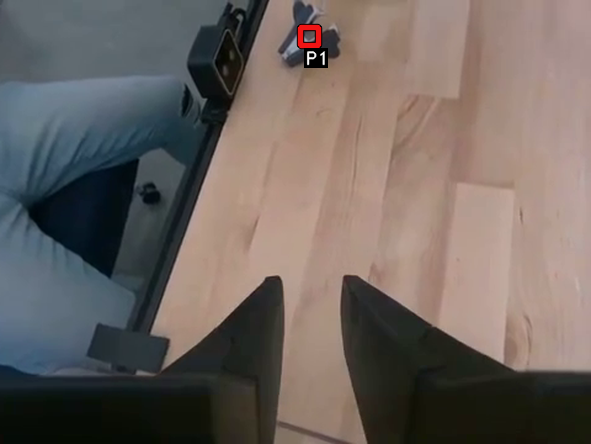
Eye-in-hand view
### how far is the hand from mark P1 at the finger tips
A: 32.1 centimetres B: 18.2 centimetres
A

